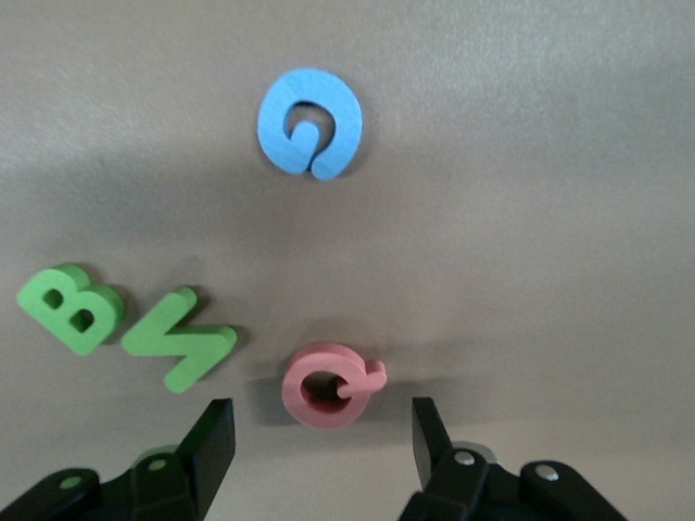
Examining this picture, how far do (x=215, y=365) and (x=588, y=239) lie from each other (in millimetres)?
141

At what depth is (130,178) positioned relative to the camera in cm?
13.9

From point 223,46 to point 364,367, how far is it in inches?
4.51

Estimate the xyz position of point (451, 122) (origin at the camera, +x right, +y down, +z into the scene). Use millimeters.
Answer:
(32, -44, 132)

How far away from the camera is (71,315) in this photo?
146mm

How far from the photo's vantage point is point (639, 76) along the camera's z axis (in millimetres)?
127

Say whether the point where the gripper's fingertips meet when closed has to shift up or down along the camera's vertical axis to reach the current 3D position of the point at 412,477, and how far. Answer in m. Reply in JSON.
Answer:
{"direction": "down", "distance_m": 0.029}

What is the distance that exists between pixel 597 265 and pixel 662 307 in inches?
1.20

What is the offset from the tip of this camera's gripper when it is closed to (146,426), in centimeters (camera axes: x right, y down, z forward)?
(-7.1, 0.6, 0.4)

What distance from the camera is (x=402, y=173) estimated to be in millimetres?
137

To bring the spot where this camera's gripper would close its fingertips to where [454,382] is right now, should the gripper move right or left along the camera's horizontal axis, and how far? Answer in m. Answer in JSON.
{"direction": "right", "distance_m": 0.050}

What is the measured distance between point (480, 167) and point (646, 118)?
53mm

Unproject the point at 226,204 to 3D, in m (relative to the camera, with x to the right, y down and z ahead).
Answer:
(-0.042, -0.019, 0.141)

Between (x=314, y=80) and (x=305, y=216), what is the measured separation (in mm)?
43

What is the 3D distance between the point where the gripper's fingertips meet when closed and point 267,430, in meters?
0.02

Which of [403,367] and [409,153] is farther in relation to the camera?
[403,367]

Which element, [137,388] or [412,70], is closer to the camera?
[412,70]

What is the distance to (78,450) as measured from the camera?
17.3 cm

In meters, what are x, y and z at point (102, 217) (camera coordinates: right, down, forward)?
(-0.085, -0.015, 0.143)

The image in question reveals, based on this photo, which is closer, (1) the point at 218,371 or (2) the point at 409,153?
(2) the point at 409,153

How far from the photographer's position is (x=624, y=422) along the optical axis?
0.535ft

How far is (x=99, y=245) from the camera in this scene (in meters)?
0.15

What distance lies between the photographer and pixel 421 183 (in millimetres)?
138

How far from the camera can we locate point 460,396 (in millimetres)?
161

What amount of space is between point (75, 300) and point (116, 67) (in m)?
0.08
